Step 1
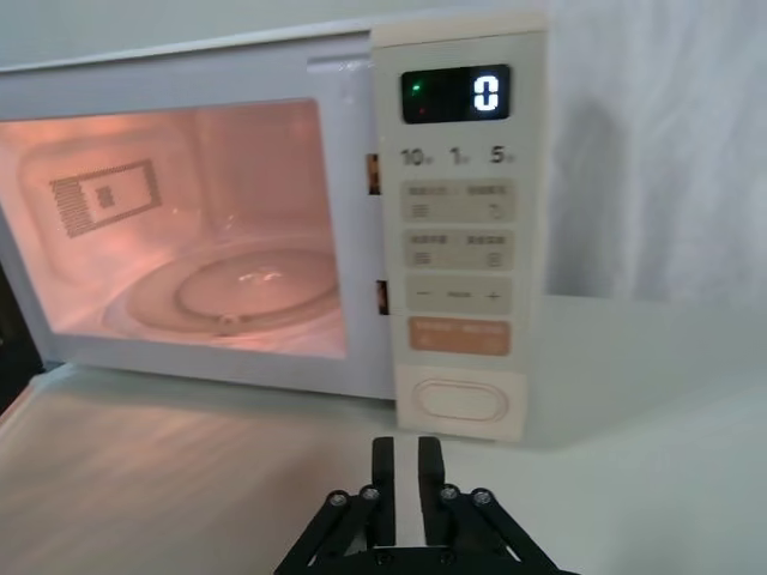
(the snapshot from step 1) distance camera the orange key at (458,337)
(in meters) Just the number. 0.273
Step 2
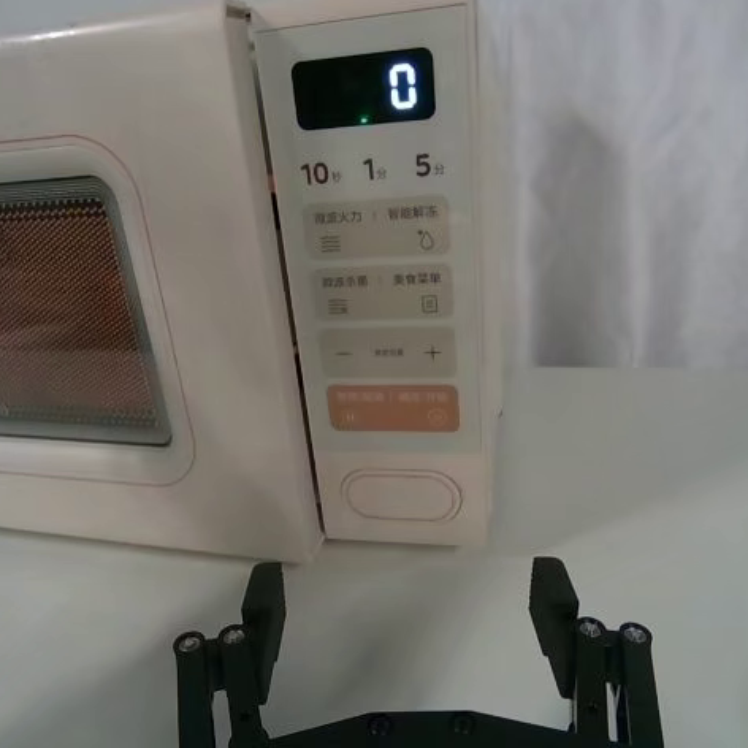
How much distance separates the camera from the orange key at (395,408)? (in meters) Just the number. 0.276
